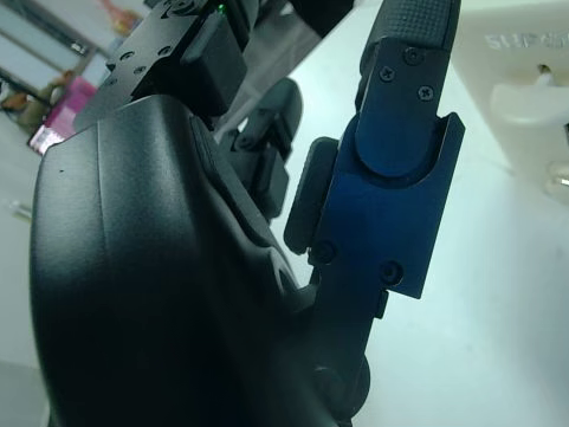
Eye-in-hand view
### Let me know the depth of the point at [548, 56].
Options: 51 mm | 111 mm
111 mm

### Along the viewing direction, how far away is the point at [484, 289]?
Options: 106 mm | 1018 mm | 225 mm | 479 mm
225 mm

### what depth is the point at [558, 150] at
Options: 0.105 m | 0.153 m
0.153 m

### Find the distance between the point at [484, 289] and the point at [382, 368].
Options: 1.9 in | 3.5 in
3.5 in

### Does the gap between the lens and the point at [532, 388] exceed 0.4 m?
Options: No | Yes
No

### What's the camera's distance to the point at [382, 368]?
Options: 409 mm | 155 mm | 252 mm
252 mm

